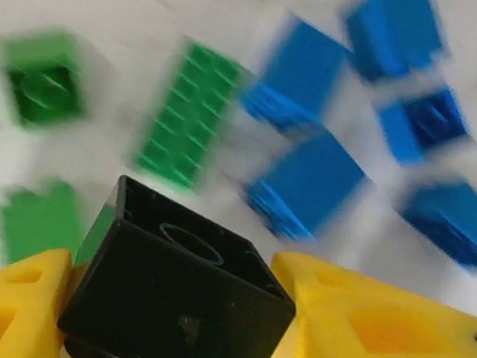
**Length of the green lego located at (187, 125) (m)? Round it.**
I'd put the green lego located at (187, 125) at 0.06 m.

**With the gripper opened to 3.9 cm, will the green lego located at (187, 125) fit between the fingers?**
yes

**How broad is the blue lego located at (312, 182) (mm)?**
Around 30 mm, I'd say.

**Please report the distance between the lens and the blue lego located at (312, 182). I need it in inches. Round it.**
About 8 in from the camera.

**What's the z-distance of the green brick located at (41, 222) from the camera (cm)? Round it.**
19 cm.

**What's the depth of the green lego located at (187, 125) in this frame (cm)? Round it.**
Depth: 21 cm.

